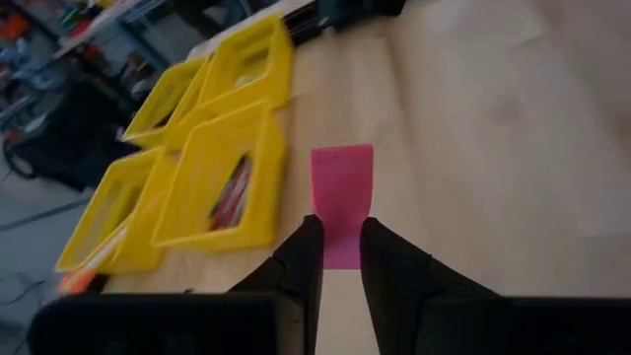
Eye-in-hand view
Distance (the spot at pixel (260, 277), the pink eraser @ (343, 187)) - 1.7 inches
distance from camera to the spot at pixel (216, 22) - 99.6 inches
the spot at pixel (394, 77) to the spot at pixel (216, 22) straight line - 103.3 inches
